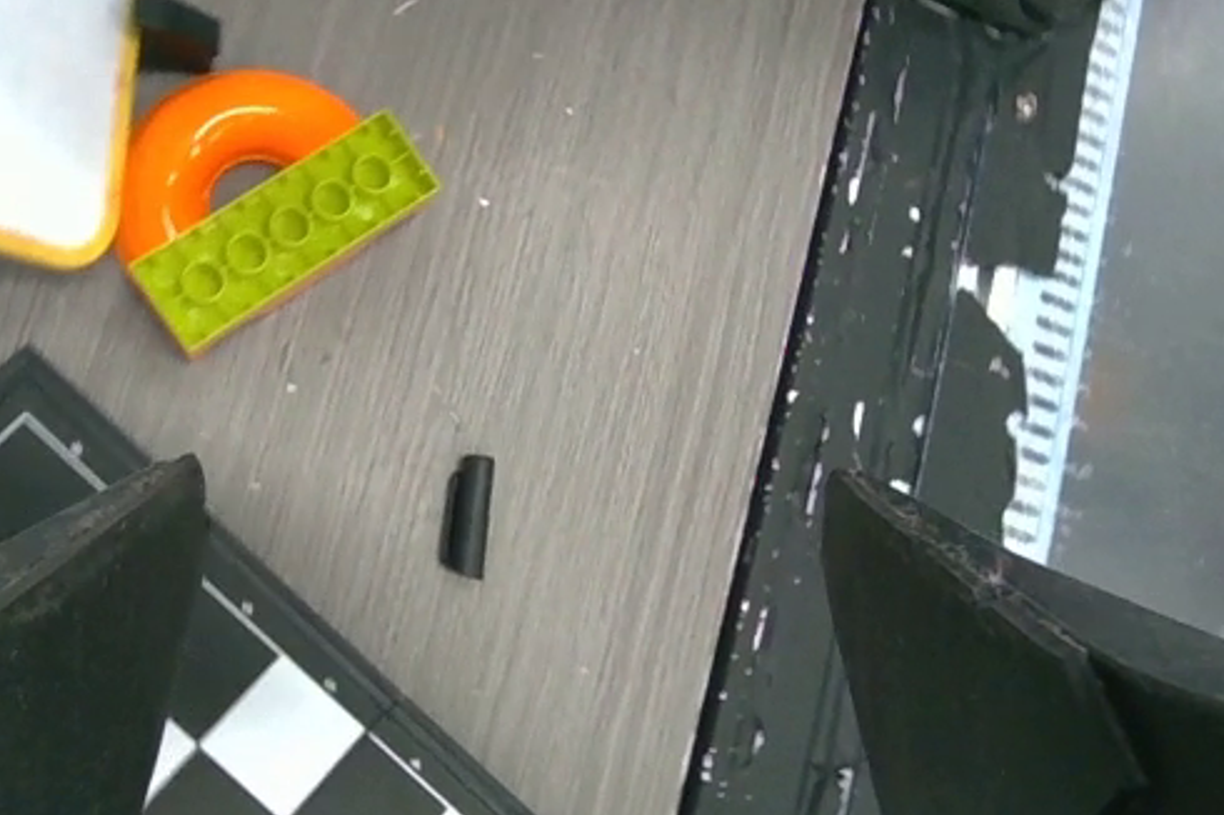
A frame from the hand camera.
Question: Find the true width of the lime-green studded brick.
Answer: Approximately 3.3 cm

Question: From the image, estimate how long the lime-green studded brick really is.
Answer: Approximately 9.6 cm

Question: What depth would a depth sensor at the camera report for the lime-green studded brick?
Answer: Approximately 34.4 cm

